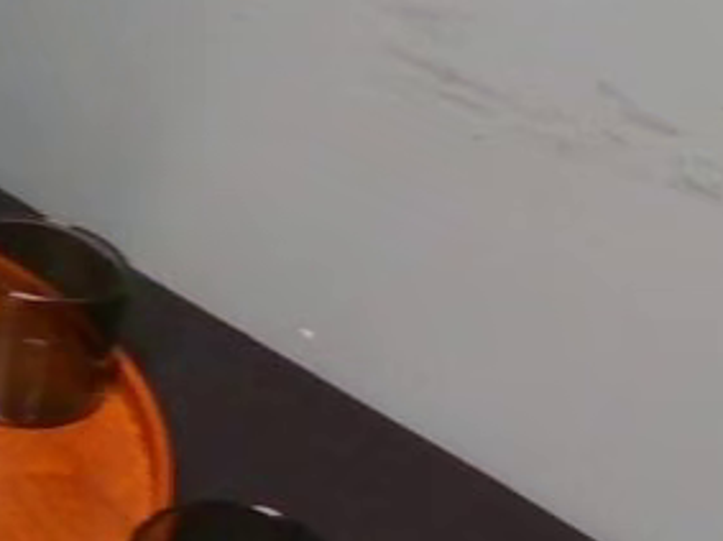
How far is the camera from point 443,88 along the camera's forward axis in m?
0.456

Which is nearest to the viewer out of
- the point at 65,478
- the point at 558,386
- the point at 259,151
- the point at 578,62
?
the point at 65,478

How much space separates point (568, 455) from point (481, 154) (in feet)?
0.471

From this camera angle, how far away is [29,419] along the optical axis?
0.394 meters

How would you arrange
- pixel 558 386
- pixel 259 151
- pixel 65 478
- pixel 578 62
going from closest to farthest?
pixel 65 478, pixel 578 62, pixel 558 386, pixel 259 151

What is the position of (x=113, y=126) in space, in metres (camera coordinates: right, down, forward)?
(-0.126, -0.072, 0.550)

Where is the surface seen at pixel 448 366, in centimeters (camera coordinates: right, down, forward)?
(4.2, 4.6, 48.0)

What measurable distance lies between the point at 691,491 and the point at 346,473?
0.508ft

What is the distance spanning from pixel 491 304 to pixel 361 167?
8.9cm

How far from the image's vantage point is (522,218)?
449 millimetres

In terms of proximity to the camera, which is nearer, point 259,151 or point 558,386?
point 558,386

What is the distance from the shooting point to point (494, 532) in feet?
1.411

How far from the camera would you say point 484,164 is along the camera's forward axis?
1.486ft

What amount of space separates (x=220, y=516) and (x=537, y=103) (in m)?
0.229

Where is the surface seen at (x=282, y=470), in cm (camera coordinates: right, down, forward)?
(-3.3, 8.5, 42.5)

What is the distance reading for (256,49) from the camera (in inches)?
19.63

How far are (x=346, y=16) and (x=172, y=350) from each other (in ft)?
0.567

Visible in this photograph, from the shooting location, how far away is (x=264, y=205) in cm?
51.4

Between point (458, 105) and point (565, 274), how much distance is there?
0.288 ft

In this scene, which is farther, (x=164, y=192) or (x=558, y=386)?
(x=164, y=192)

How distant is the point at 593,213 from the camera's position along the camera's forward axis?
433 mm

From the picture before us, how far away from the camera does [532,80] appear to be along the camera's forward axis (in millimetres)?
436

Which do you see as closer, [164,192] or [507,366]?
[507,366]
